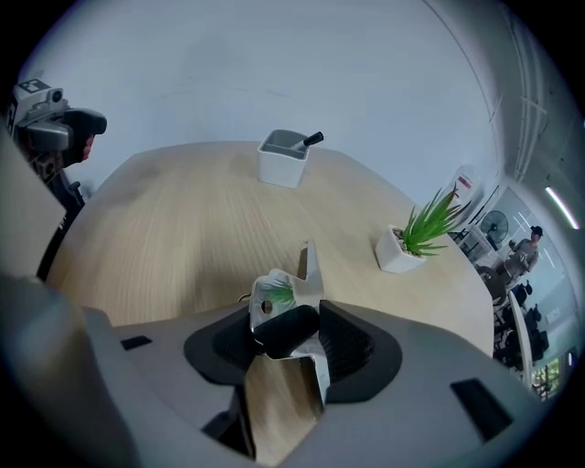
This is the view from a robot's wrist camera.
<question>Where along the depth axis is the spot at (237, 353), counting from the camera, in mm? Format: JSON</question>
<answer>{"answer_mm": 69}</answer>
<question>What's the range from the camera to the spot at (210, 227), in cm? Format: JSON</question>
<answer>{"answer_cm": 16.7}</answer>
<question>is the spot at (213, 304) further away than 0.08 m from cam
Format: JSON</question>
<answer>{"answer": true}</answer>
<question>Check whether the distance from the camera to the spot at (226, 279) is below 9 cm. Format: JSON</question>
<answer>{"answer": false}</answer>
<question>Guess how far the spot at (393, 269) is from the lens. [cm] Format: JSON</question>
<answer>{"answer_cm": 17.1}</answer>
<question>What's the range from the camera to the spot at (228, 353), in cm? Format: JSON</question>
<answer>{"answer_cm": 6.2}</answer>
